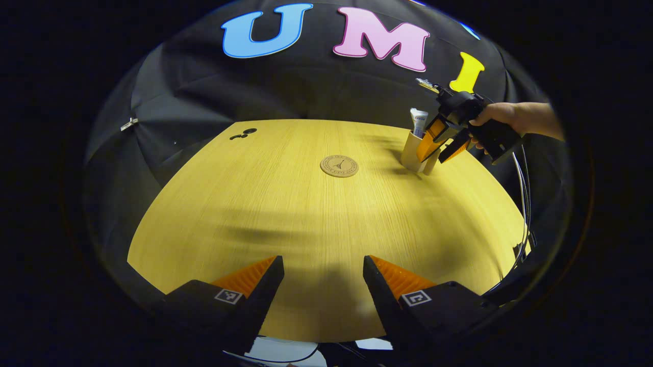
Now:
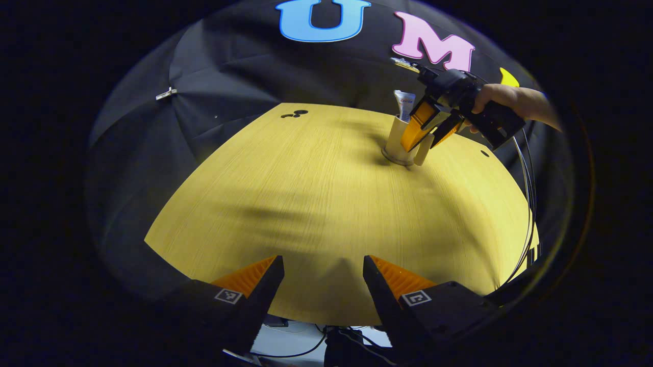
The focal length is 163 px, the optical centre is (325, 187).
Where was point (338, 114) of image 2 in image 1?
[286, 128]
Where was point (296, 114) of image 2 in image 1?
[244, 134]
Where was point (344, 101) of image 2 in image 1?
[293, 114]
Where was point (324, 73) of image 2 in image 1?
[269, 87]
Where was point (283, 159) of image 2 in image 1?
[222, 184]
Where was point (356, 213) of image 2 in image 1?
[281, 235]
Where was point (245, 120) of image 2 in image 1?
[203, 143]
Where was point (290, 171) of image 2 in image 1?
[225, 196]
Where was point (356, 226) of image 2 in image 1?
[280, 249]
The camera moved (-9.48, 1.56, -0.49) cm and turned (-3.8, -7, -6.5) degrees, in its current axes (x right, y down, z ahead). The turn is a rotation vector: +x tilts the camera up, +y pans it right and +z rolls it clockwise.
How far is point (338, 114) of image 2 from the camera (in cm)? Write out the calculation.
Match in image 1: (286, 128)
Lens distortion: too large to triangulate
Depth: about 55.4 cm
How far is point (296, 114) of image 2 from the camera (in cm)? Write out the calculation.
Match in image 1: (244, 134)
Lens distortion: too large to triangulate
Depth: about 53.2 cm
